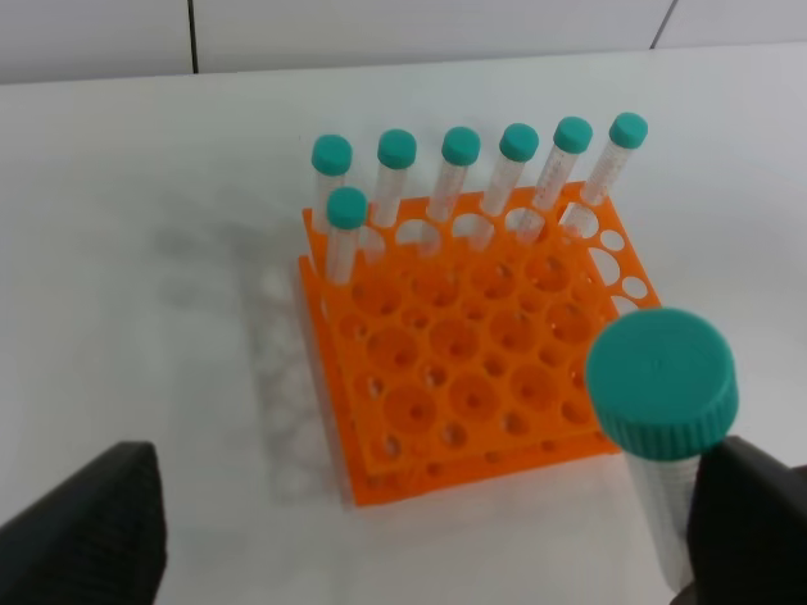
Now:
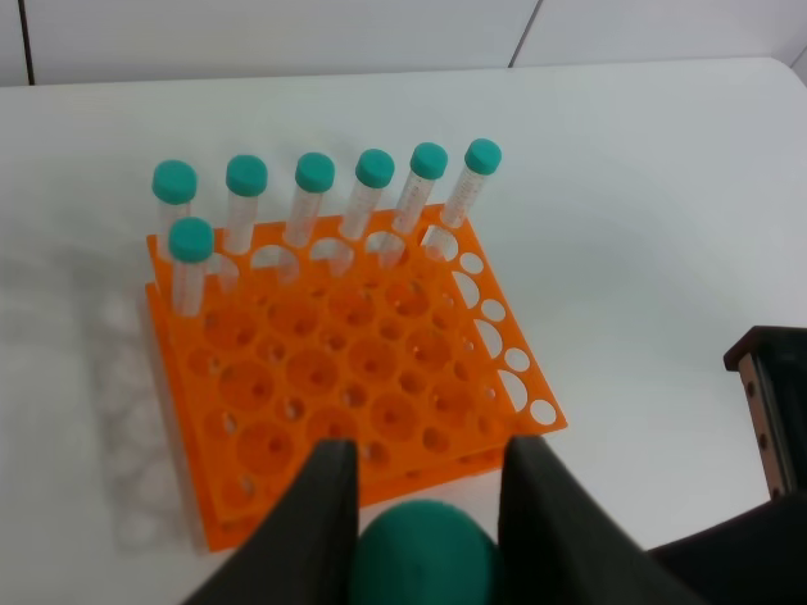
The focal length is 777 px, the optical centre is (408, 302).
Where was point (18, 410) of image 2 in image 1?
[187, 368]
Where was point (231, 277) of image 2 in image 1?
[377, 251]
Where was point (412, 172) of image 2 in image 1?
[555, 146]
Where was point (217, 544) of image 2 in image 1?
[363, 499]
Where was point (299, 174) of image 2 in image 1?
[446, 147]
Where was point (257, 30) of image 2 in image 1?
[401, 16]
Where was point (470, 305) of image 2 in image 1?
[609, 283]
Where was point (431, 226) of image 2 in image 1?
[571, 203]
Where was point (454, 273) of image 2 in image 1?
[593, 251]
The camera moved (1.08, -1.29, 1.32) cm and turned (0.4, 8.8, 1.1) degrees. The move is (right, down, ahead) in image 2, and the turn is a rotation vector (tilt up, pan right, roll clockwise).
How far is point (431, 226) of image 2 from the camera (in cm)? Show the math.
Match in image 1: (571, 203)
Lens distortion: small
Corrected for the turn = (571, 203) rotated by (-0.4, -8.8, -1.1) degrees = (447, 209)
Shift in y = 209 − 226 = -17 px
Pixels from centre = 209 − 302 = -93 px
Depth = (focal length × move down − pixels from centre × move ahead) ÷ shift = (777 × (-1.29) − (-93) × 1.32) ÷ (-17) = (-1002.33 − (-122.76)) ÷ (-17) = -879.57 ÷ (-17) = 51.7 cm
